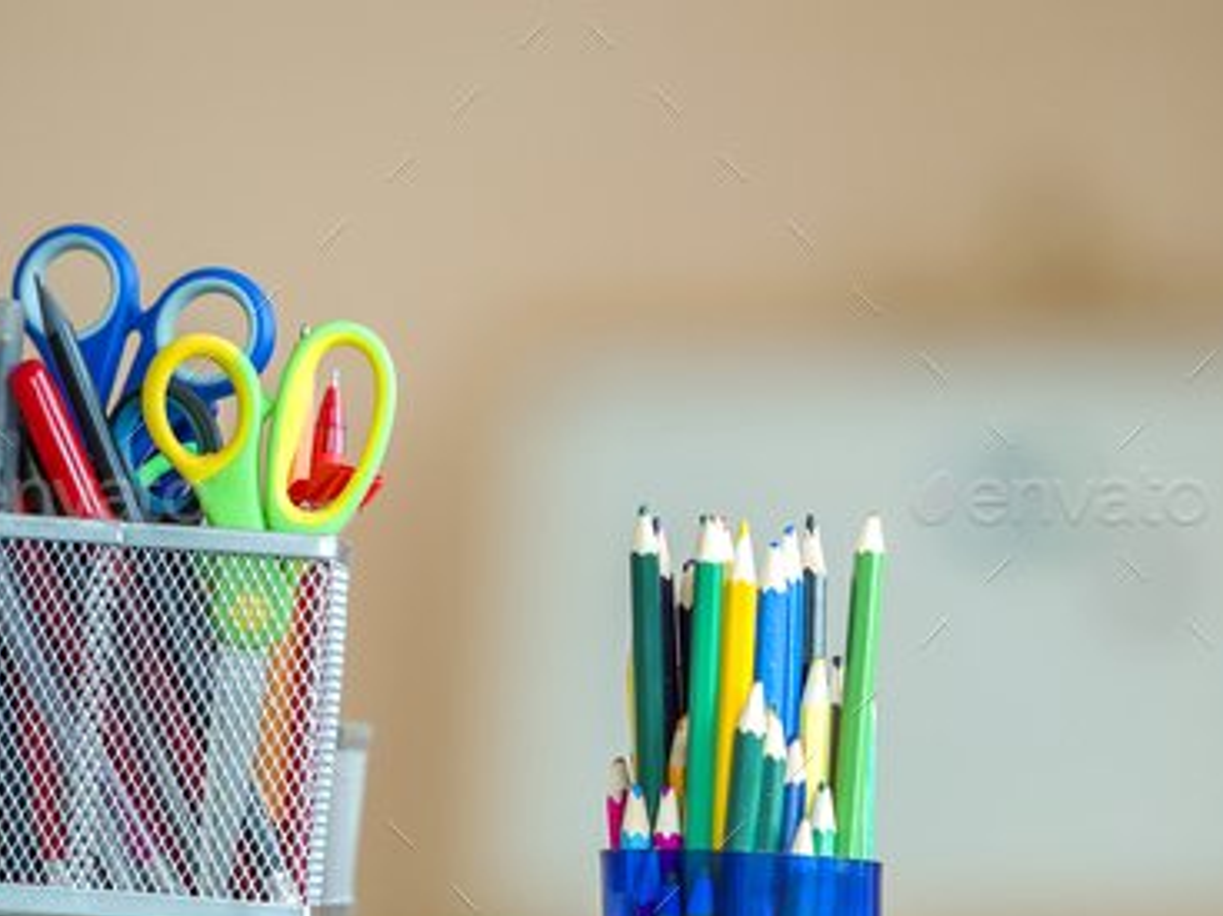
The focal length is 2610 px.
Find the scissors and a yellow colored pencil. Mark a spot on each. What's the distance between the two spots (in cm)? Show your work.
Scissors: at (254, 577), depth ≈ 66.4 cm
Yellow colored pencil: at (734, 664), depth ≈ 64.8 cm
Difference across the image ≈ 12.3 cm
Depth difference = 66.4 - 64.8 = 1.6 cm
Distance = √(difference across the image² + depth difference²) = √(12.3² + 1.6²) = 12.4 cm
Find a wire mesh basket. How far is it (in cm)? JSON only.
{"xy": [124, 724], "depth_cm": 66.0}
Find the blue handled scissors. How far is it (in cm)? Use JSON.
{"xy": [151, 341], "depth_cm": 70.5}
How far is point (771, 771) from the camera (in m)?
0.64
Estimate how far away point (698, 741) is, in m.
0.64
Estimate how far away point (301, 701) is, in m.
0.67
